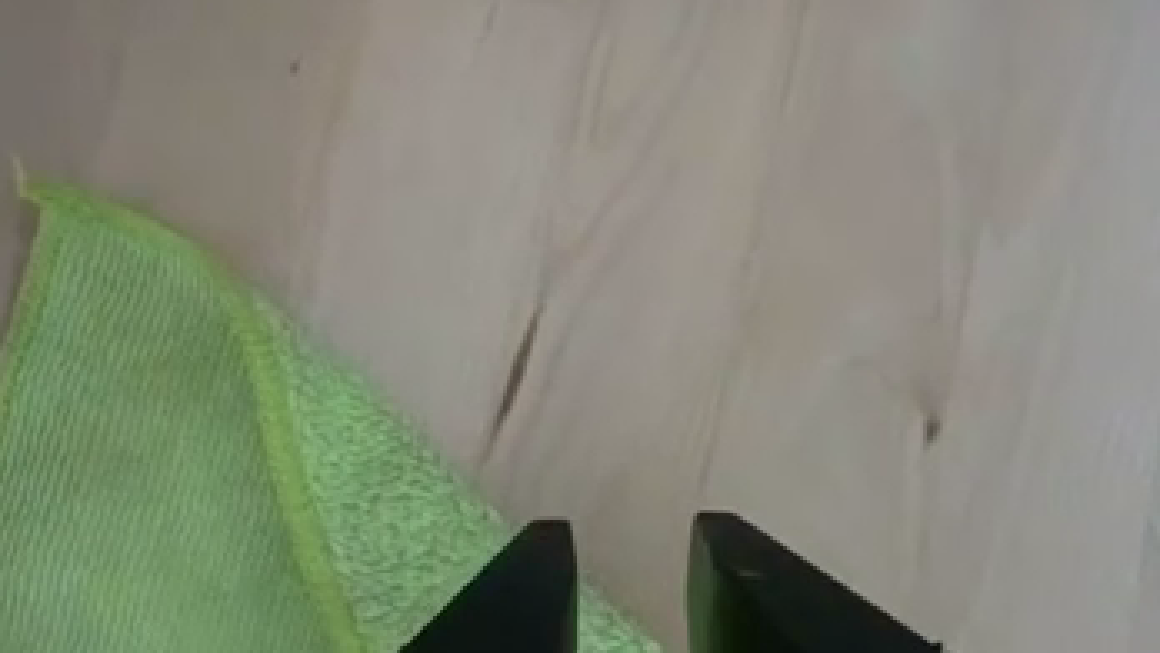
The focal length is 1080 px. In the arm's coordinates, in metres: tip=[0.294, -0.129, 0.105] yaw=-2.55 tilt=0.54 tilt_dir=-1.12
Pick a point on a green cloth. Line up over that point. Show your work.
Green cloth: at (215, 531)
Where the gripper would land: (516, 575)
Error right in the picture ≈ -0.059 m
Error up in the picture ≈ 0.009 m
Picture right, in the arm's axes = (cos(yaw), sin(yaw)) = (cos(-2.55), sin(-2.55)) = (-0.830, -0.558)
Picture up, in the arm's axes = (-sin(yaw), cos(yaw)) = (0.558, -0.830)
Move = error right * picture right + error up * picture up = -0.059 * (-0.830, -0.558) + 0.009 * (0.558, -0.830) = (0.054, 0.025) m
Target = tip + move = (0.294, -0.129) + (0.054, 0.025) = (0.348, -0.104) m
Distance to move = sqrt(0.054^2 + 0.025^2) = 0.060 m
Already lined up (within 0.02 m)? 0.060 >= 0.02, so no
